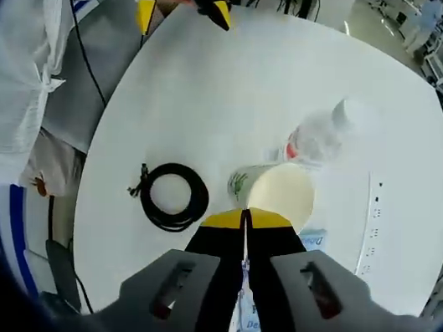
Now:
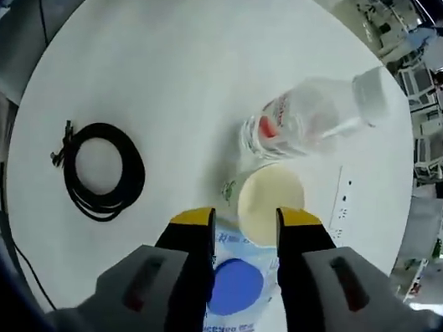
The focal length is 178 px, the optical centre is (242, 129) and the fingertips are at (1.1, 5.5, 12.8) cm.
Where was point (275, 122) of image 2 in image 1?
[294, 146]
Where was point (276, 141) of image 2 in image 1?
[297, 159]
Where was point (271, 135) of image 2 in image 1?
[293, 156]
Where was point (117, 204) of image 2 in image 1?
[187, 220]
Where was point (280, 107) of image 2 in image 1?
[295, 136]
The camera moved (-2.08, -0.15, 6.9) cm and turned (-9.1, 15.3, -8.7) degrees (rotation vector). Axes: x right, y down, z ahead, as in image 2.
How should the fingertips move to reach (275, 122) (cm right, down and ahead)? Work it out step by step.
Match in image 1: (294, 146)
Lens distortion: small
Corrected for the turn = (294, 146) rotated by (9.1, -15.3, 8.7) degrees = (244, 121)
Parallax in x = 244 - 275 = -31 px
Pixels from centre = 244 - 242 = 2 px
Depth = (focal length * move right - pixels from centre * move ahead) / parallax = (178 * (-2.08) - 2 * 6.9) / (-31) = (-370.24 - 13.8) / (-31) = -384.04 / (-31) = 12.4 cm
Right of the camera = (x - centre x) * depth / focal length = (275 - 242) * 12.4 / 178 = 2.3 cm
Down from the camera = (y - centre y) * depth / focal length = (122 - 129) * 12.4 / 178 = -0.5 cm
Offset = (right, down, depth) - fingertips = (2.3, -0.5, 12.4) - (1.1, 5.5, 12.8) = (1.2, -6.0, -0.4) cm
Would the fingertips close on that exact spot? no
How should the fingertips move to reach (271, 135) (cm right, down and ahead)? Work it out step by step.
Match in image 1: (293, 156)
Lens distortion: too large to triangulate
Estimated depth ~ 14.1 cm
Right of the camera ~ 2.4 cm
Down from the camera ~ 0.6 cm
Offset = (right, down, depth) - fingertips = (2.4, 0.6, 14.1) - (1.1, 5.5, 12.8) = (1.3, -4.9, 1.3) cm
Would the fingertips close on that exact spot? no
